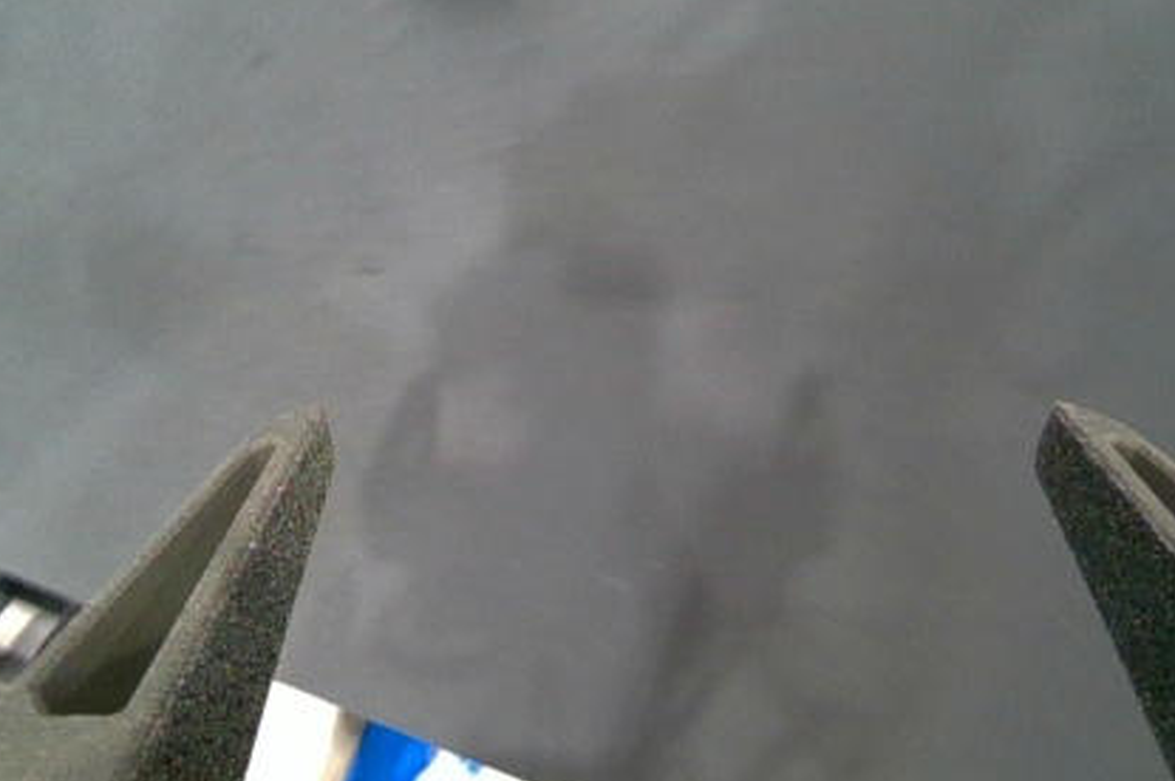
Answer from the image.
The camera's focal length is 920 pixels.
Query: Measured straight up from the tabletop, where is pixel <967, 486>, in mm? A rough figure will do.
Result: ~0 mm.
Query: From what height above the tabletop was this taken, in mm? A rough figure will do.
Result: ~256 mm.
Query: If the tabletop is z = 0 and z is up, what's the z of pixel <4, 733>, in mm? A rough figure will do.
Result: ~186 mm.
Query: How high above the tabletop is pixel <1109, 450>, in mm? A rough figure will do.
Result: ~151 mm.
